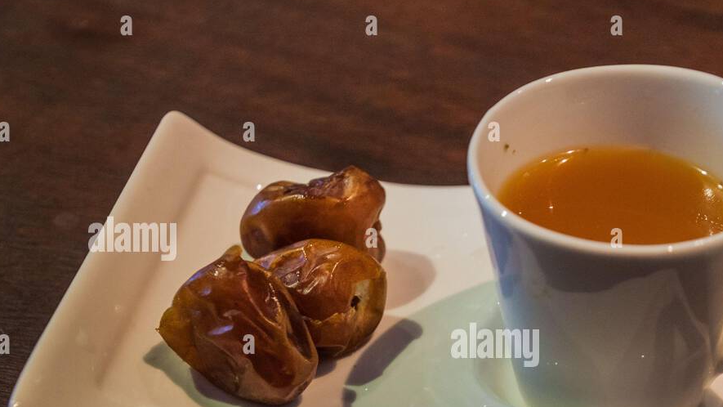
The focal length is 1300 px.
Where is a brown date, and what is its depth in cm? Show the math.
Pixel: (236, 317)
Endpoints: (187, 281), (304, 387)
Size in pixels = sqrt((304 - 187)**2 + (387 - 281)**2) = 158 px
Physical size ~ 3.9 cm
Distance from the camera = focal length * physical size / size in pixels = 1300 * 3.9 / 158 = 32.1 cm
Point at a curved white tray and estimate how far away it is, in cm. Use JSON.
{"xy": [403, 380], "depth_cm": 34.3}
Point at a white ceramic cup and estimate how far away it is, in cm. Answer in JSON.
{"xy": [690, 286], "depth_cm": 29.2}
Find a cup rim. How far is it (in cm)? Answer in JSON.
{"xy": [593, 243], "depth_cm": 28.4}
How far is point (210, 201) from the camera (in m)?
0.383
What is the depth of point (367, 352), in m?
0.352
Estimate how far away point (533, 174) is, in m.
0.337
